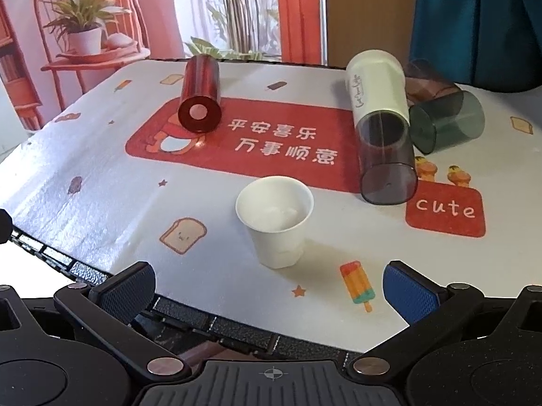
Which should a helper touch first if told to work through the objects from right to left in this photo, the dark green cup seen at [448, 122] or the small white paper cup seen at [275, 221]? the dark green cup
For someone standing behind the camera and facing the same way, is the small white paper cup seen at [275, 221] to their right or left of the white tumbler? left
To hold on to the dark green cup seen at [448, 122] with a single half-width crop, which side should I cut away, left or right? left
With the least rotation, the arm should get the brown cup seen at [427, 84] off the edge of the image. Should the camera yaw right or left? left
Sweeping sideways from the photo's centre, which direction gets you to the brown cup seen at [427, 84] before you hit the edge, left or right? right
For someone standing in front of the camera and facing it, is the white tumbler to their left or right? left
